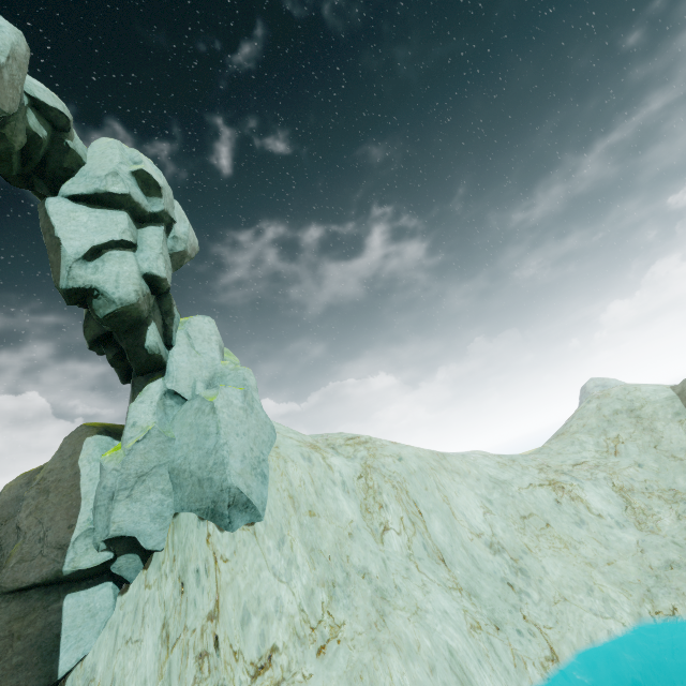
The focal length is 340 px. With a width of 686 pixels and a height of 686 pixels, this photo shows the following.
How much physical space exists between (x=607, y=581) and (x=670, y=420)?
31.5 ft

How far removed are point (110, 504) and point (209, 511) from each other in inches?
156

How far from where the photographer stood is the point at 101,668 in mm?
12906

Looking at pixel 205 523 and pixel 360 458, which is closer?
pixel 205 523

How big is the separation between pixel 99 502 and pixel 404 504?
13.1 m

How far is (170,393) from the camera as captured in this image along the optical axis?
1702 centimetres

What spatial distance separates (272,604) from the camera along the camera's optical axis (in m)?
12.9

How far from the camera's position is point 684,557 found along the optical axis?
41.6 ft

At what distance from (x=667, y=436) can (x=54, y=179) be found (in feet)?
105

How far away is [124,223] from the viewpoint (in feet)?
52.3

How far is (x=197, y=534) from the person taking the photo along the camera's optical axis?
14477mm

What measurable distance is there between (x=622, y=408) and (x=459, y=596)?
1493 cm

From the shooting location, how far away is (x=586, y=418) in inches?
835

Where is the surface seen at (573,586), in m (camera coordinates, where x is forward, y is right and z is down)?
(13.29, 8.95, 9.45)

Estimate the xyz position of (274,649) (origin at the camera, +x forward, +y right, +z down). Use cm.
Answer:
(1194, -237, 1065)

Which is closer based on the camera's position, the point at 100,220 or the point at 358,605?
the point at 358,605

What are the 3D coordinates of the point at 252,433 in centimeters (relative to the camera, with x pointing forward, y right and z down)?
(1672, -441, 441)

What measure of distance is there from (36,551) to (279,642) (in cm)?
1062

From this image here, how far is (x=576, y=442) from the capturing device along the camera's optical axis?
20047mm

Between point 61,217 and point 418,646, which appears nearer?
point 418,646

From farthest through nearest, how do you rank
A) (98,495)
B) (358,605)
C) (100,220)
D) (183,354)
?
1. (183,354)
2. (100,220)
3. (98,495)
4. (358,605)

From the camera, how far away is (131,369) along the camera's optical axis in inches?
701

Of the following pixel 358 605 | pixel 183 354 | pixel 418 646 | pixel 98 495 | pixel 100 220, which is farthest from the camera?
pixel 183 354
